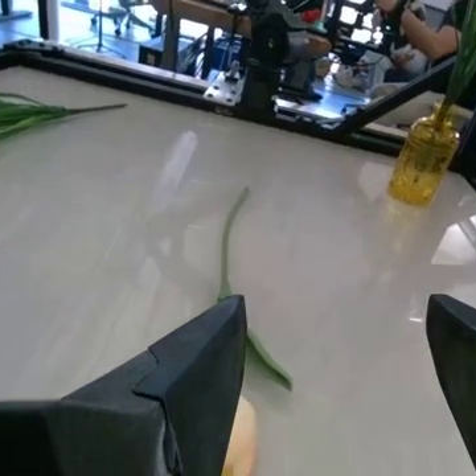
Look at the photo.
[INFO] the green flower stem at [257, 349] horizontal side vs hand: left
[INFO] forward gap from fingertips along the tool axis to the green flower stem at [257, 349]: 15.0 cm
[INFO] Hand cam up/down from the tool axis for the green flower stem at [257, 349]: down
